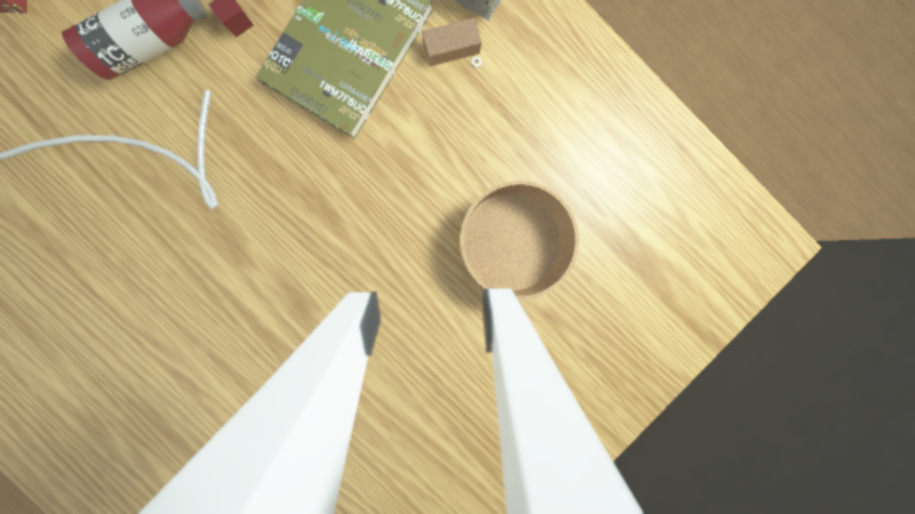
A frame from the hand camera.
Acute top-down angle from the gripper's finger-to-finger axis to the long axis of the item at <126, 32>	27 deg
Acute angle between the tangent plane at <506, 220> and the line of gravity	90 deg
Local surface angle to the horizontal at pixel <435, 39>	0 deg
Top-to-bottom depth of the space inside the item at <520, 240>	5 centimeters
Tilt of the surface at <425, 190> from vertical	90 deg
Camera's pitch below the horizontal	88 deg
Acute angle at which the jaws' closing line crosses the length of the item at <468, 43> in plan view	14 deg
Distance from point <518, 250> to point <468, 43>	23 centimeters
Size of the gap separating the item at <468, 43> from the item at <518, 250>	16 centimeters
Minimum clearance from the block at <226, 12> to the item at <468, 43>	19 centimeters
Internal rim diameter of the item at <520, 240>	11 centimeters
